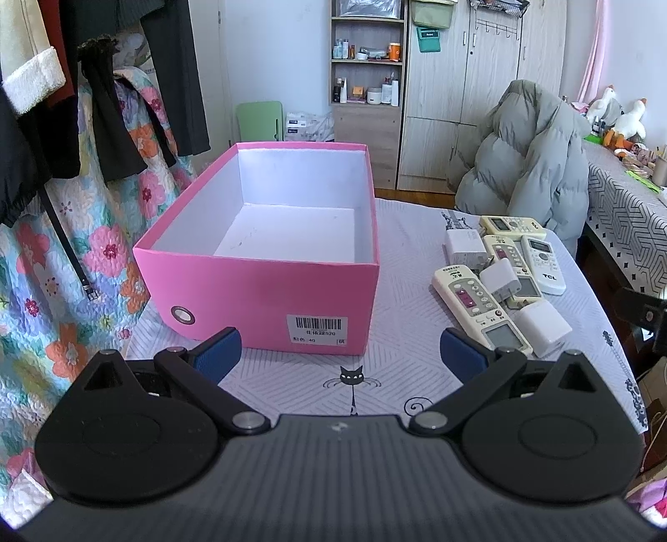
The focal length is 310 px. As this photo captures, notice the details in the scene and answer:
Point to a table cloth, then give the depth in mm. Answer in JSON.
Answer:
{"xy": [400, 367], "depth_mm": 264}

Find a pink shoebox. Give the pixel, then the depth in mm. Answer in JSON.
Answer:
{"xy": [267, 292], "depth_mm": 230}

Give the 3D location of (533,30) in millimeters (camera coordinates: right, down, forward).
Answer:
(1250, -1447, 1275)

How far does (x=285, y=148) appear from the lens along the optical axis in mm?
439

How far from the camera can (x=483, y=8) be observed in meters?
1.250

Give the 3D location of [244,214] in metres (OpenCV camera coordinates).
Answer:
(-0.146, -0.068, 0.473)

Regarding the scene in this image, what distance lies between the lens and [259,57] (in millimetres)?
1890

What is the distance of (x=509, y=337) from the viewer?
26.7 centimetres

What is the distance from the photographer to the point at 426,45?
1.487 m

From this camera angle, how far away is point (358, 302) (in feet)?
0.761

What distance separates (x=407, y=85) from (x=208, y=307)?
1.887 m

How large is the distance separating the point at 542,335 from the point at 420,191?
198.0 centimetres

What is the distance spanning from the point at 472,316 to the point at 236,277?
0.226m

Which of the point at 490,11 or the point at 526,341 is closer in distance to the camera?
the point at 526,341

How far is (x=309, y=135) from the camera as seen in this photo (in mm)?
2077

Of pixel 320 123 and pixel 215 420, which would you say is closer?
pixel 215 420

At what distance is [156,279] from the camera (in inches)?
9.15

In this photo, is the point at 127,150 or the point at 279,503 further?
the point at 127,150

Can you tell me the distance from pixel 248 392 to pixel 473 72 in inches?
80.46
